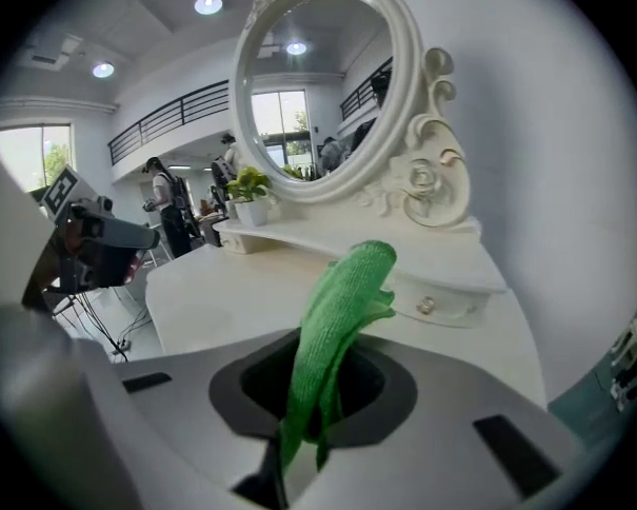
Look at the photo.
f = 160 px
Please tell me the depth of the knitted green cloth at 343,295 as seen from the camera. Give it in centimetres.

Roughly 7.3 cm.

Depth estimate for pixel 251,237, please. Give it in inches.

About 18.6 in.

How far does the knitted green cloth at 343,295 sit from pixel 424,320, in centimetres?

My estimate is 20.9 cm.

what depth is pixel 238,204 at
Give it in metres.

Somewhere near 0.384 m.

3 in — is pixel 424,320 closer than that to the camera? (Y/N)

N

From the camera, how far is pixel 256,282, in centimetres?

It's 33.9 cm away.

